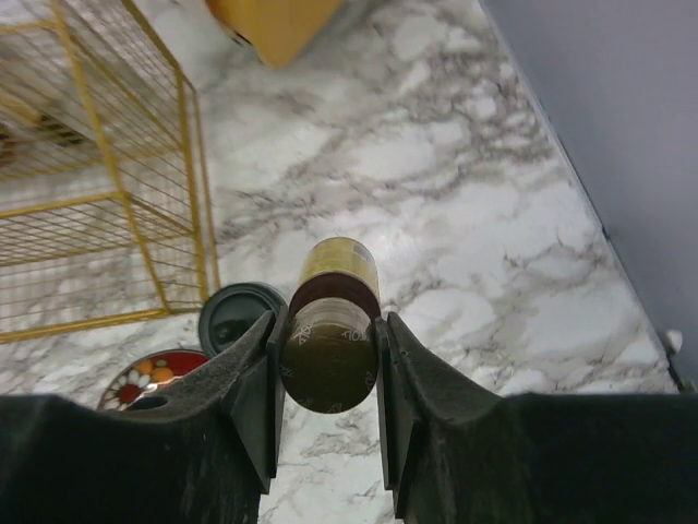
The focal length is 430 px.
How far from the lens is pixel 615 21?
1.064ft

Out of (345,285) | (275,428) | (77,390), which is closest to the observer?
(275,428)

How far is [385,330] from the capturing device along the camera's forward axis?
0.125m

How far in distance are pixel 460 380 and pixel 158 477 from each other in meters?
0.058

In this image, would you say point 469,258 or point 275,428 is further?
point 469,258

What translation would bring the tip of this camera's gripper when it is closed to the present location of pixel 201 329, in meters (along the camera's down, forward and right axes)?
(0.024, 0.138, -0.096)

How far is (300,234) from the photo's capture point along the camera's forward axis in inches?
15.87

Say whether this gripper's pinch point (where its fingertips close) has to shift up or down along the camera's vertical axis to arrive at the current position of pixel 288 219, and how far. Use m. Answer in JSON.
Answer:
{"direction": "up", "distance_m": 0.062}

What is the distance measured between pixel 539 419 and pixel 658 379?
0.445 metres

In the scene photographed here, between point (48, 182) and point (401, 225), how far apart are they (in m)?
0.345

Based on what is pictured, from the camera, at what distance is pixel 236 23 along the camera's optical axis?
0.296m

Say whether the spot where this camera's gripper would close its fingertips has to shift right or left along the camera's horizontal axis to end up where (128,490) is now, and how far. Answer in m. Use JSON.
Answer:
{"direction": "left", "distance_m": 0.018}

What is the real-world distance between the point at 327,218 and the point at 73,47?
9.13 inches

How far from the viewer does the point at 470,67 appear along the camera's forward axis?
41.3cm

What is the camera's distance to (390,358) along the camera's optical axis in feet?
0.350

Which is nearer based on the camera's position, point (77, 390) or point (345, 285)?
point (345, 285)

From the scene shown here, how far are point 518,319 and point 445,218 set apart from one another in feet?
0.374

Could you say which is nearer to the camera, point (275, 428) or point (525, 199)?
point (275, 428)

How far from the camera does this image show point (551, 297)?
1.288 ft

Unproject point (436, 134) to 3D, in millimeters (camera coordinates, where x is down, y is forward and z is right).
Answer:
(-124, 408, 81)

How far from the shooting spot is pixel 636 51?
1.049 feet

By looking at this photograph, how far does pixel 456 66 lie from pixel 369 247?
19.7 cm

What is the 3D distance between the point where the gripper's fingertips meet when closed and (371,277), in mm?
31

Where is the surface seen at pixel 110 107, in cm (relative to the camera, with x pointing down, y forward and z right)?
(-12.7, 34.1, -19.5)

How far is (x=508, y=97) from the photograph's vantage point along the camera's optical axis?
1.344 ft

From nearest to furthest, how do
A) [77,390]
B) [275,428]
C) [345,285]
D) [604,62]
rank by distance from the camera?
[275,428]
[345,285]
[604,62]
[77,390]

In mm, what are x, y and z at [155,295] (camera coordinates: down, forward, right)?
(28, 400, -185)
